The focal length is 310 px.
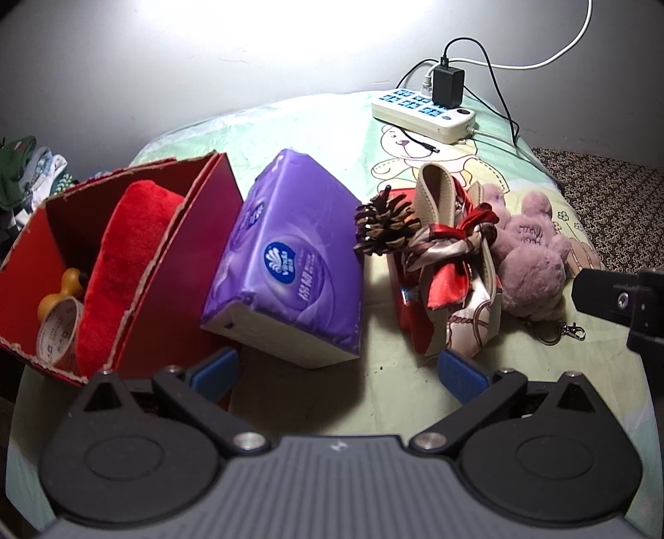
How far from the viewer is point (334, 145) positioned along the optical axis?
0.417m

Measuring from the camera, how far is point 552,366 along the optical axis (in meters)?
0.203

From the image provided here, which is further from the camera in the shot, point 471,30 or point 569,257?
point 471,30

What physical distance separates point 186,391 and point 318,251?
13.5 centimetres

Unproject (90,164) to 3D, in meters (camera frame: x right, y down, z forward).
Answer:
(-0.672, -0.295, 0.576)

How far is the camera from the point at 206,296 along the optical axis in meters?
0.191

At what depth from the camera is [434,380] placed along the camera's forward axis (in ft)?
0.705

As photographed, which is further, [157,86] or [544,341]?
[157,86]

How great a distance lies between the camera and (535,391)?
79mm

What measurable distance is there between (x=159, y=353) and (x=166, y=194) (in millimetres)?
106

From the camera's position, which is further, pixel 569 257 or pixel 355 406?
pixel 569 257

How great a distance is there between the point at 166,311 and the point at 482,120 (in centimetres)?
51.8

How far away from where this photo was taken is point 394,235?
0.209 metres

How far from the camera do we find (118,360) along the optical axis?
0.360 ft

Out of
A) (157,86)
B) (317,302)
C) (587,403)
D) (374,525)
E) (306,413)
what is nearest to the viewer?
(374,525)

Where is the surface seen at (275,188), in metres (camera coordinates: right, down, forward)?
(-0.046, -0.061, 0.205)

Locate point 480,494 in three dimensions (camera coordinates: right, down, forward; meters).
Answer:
(0.025, 0.040, 0.041)

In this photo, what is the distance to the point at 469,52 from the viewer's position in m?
0.442

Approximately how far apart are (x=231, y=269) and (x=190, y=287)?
29mm

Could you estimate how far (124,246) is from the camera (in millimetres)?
152

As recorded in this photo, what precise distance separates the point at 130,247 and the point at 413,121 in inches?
16.00

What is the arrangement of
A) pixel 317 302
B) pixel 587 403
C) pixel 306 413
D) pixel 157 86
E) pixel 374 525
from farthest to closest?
pixel 157 86
pixel 306 413
pixel 317 302
pixel 587 403
pixel 374 525

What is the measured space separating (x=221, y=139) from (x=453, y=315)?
50.2 cm
